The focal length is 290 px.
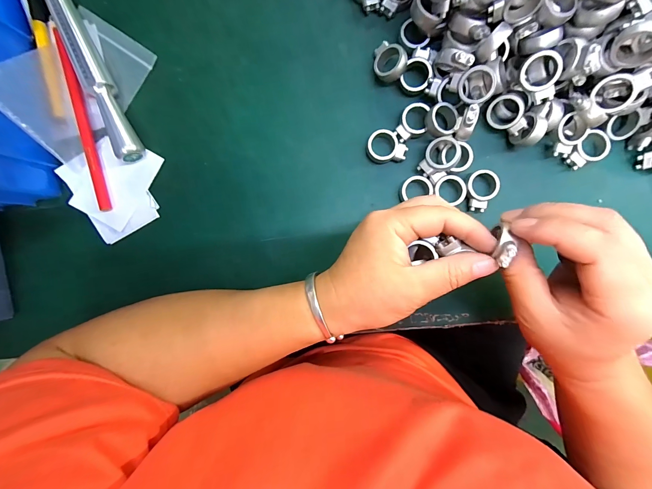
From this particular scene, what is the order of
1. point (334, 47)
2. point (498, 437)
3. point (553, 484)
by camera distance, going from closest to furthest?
point (553, 484) < point (498, 437) < point (334, 47)

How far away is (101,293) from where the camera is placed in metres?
0.270

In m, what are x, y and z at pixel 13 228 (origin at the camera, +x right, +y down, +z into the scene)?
(-0.279, -0.014, 0.260)

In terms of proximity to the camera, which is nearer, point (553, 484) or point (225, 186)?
point (553, 484)

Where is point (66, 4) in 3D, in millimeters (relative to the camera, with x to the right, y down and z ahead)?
(-214, -198, 240)

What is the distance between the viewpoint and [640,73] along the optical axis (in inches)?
7.92

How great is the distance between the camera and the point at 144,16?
251mm

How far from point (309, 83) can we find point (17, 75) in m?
0.222

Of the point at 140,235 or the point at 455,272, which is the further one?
the point at 140,235

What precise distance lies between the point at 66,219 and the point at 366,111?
0.903 feet

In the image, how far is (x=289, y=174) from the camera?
10.08 inches

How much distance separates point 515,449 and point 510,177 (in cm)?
20.7

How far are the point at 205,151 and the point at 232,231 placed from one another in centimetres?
7.4

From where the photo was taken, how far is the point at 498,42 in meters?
0.212

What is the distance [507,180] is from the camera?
0.255 metres

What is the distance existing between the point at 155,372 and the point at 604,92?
37.9 cm

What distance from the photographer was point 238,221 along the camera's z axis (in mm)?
257

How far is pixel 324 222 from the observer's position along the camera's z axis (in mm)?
254

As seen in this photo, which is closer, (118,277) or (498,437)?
(498,437)

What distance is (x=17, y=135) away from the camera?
0.726ft

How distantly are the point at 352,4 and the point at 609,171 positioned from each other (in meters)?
0.260

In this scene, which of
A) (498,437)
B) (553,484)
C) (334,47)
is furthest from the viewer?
(334,47)

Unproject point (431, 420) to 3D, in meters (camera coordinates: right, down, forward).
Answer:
(0.071, 0.117, 0.194)
